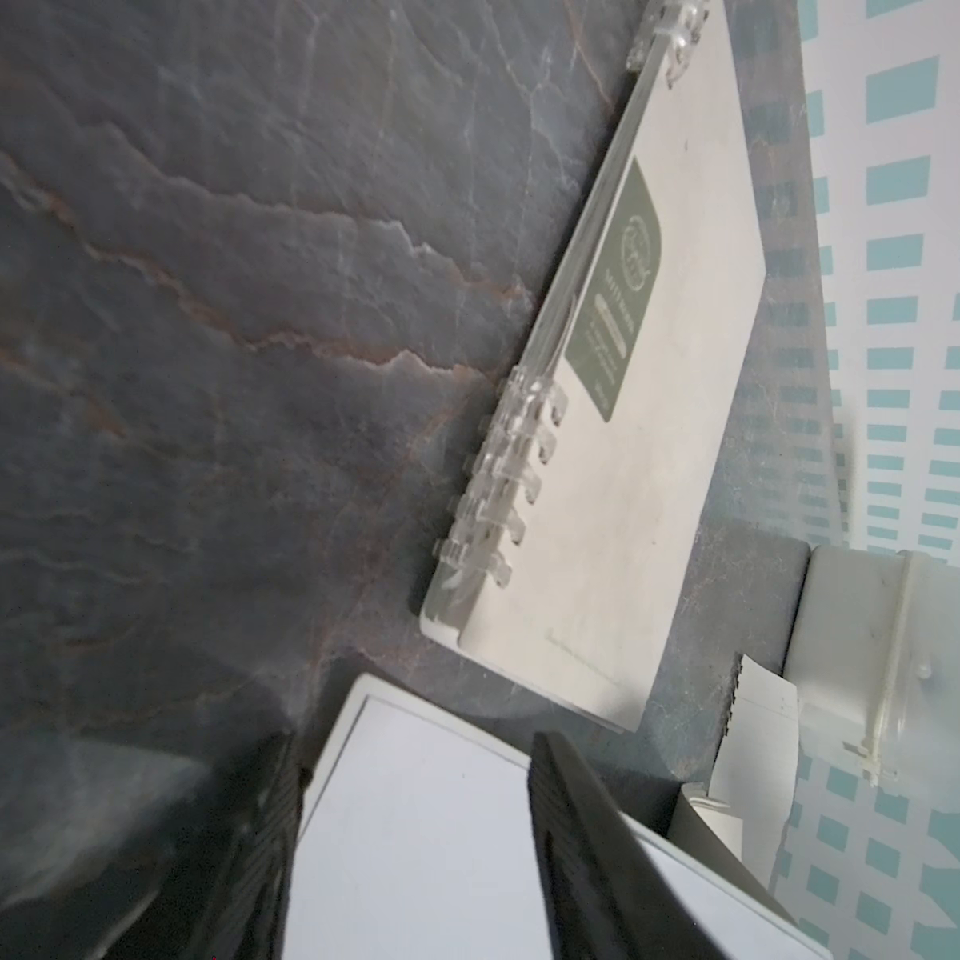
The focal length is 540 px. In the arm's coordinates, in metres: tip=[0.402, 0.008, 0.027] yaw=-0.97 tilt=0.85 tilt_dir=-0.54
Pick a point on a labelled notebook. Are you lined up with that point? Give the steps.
Labelled notebook: pixel (563, 551)
Where the gripper would land if lowered vertically: (351, 733)
Gap right in the image ≈ 0.064 m
Gap up in the image ≈ 0.022 m
Image right, in the arm's axes = (cos(yaw), sin(yaw)) = (cos(-0.97), sin(-0.97)) = (0.565, -0.825)
Image up, in the arm's axes = (-sin(yaw), cos(yaw)) = (0.825, 0.565)
Move = gap right * image right + gap up * image up = 0.064 * (0.565, -0.825) + 0.022 * (0.825, 0.565) = (0.054, -0.040) m
Target = tip + move = (0.402, 0.008) + (0.054, -0.040) = (0.456, -0.032) m
Length of the move = sqrt(0.054^2 + (-0.040)^2) = 0.067 m
Lined up (within 0.02 m)? 0.067 >= 0.02, so no
